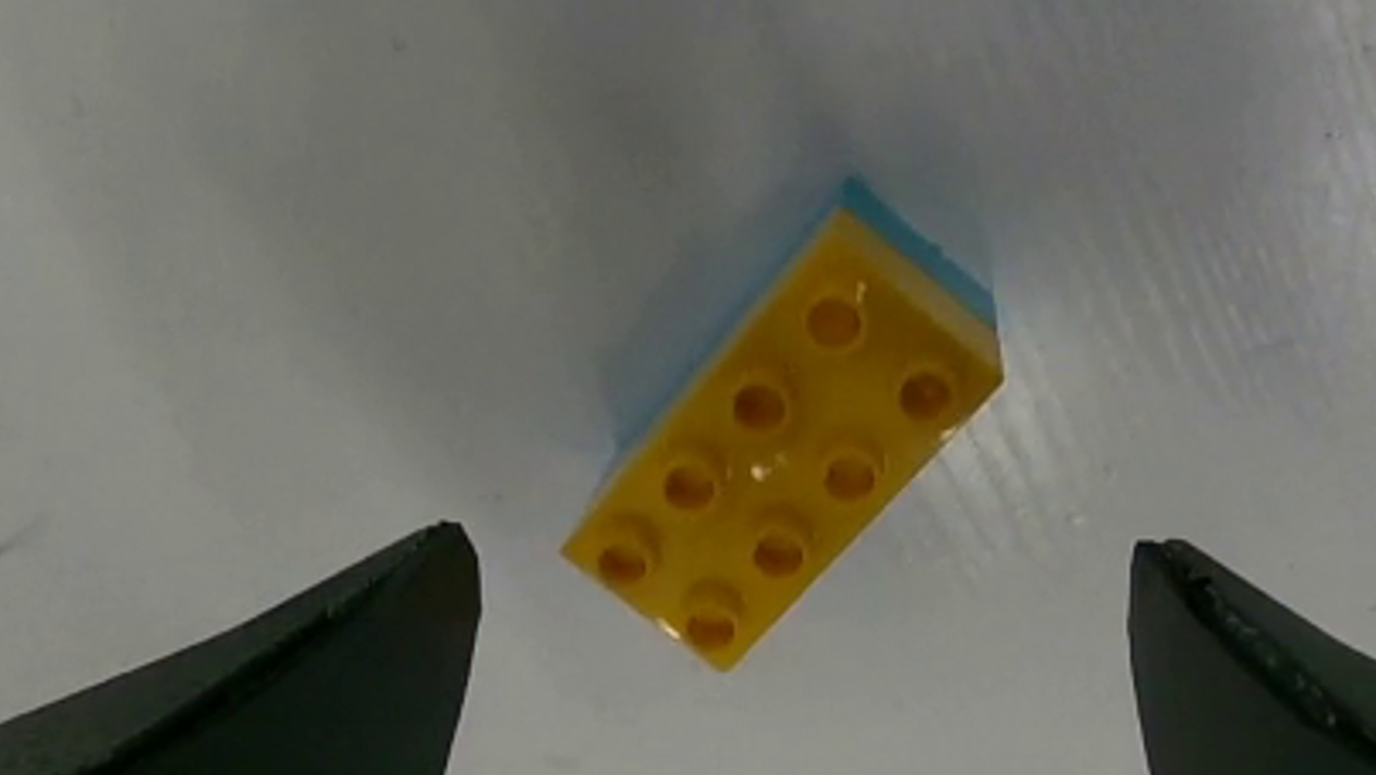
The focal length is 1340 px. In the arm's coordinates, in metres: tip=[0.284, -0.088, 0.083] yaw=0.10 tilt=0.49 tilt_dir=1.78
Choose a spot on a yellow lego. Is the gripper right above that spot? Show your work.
Yellow lego: pixel (862, 363)
Going straight down, the gripper lands at: (828, 430)
Error right in the image: about 0.005 m
Error up in the image: about 0.009 m
Image right, in the arm's axes = (cos(yaw), sin(yaw)) = (cos(0.10), sin(0.10)) = (0.995, 0.100)
Image up, in the arm's axes = (-sin(yaw), cos(yaw)) = (-0.100, 0.995)
Move = error right * image right + error up * image up = 0.005 * (0.995, 0.100) + 0.009 * (-0.100, 0.995) = (0.004, 0.009) m
Goal = tip + move = (0.284, -0.088) + (0.004, 0.009) = (0.288, -0.079) m
Distance to move = sqrt(0.004^2 + 0.009^2) = 0.010 m
Lined up (within 0.02 m)? 0.010 < 0.02, so yes
